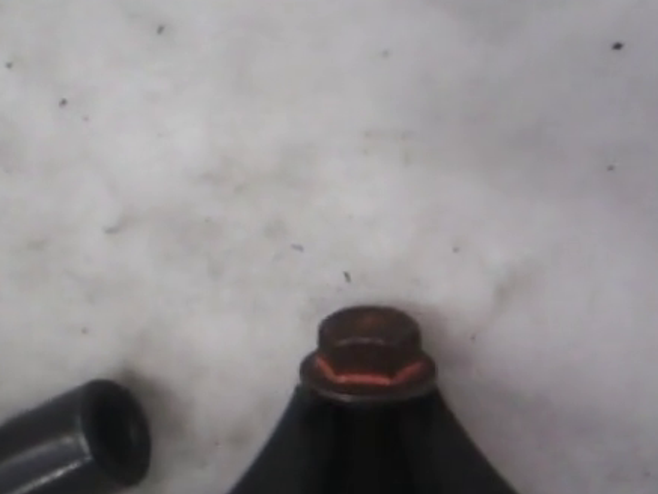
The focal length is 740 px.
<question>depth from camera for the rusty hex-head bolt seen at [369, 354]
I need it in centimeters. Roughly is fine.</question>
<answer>It's roughly 10 cm from the lens.</answer>
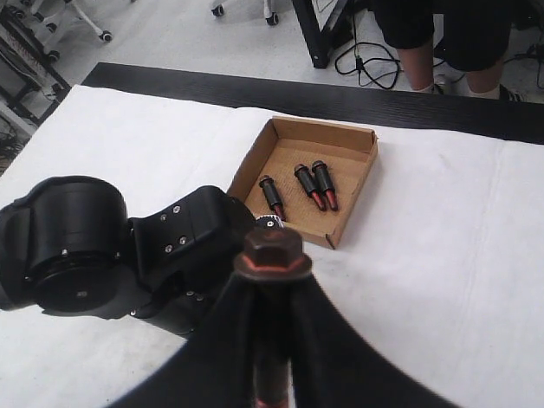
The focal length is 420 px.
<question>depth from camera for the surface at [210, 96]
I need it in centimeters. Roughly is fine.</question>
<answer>It's roughly 73 cm from the lens.</answer>
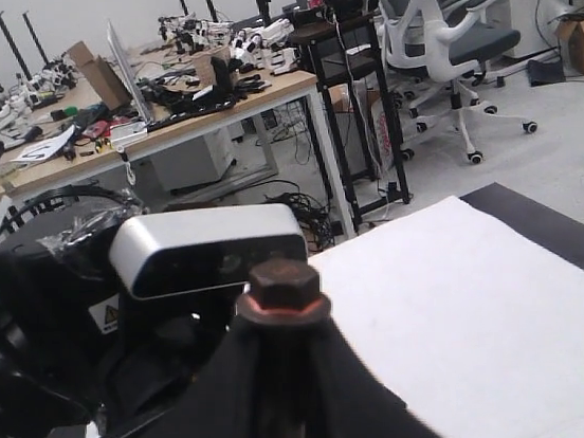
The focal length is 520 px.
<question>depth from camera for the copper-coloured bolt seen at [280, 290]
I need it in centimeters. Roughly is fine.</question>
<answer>It's roughly 10 cm from the lens.</answer>
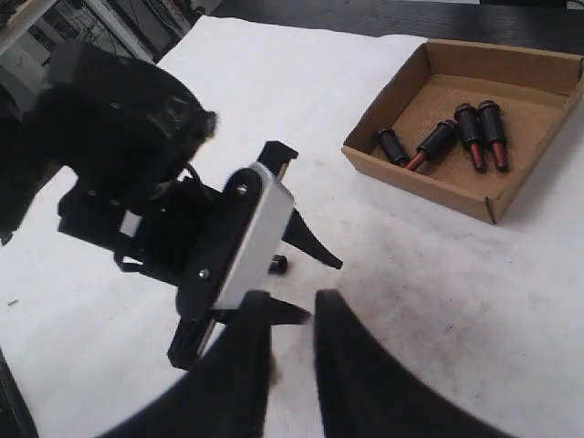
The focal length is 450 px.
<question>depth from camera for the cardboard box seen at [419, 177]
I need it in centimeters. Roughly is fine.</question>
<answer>It's roughly 38 cm from the lens.</answer>
